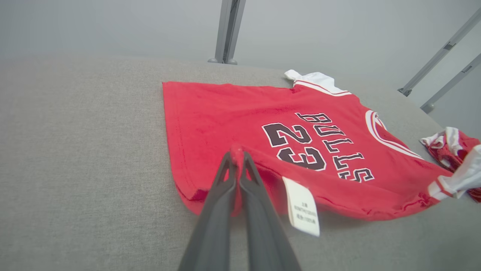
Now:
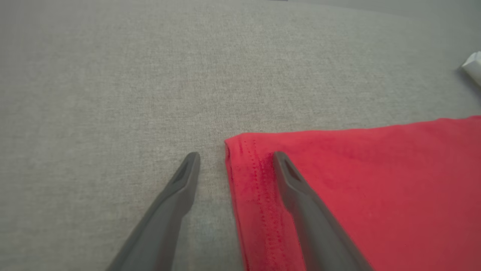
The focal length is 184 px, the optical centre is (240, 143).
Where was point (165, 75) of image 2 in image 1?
[149, 88]
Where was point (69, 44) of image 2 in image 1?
[105, 74]
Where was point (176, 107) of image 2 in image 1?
[151, 98]
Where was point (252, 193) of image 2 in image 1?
[177, 124]
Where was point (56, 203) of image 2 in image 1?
[100, 122]
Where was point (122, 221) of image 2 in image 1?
[125, 128]
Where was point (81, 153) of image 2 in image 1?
[111, 109]
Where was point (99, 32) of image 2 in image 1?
[120, 70]
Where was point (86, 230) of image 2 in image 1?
[111, 130]
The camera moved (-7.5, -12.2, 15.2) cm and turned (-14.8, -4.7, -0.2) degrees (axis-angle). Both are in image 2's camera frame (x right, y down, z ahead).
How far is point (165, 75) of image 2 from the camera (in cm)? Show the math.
Match in image 1: (149, 88)
Lens distortion: small
Without the rotation = (149, 88) rotated by (14.8, 4.7, 0.2) degrees = (158, 34)
Shift in y = 34 - 75 = -41 px
Pixels from centre = 34 - 143 = -109 px
Depth = (focal length × move down - pixels from centre × move ahead) / shift = (184 × (-12.2) - (-109) × 15.2) / (-41) = (-2244.8 - (-1656.8)) / (-41) = -588 / (-41) = 14.3 cm
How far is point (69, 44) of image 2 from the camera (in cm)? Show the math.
Match in image 1: (105, 74)
Lens distortion: too large to triangulate
Estimated depth ≈ 13.8 cm
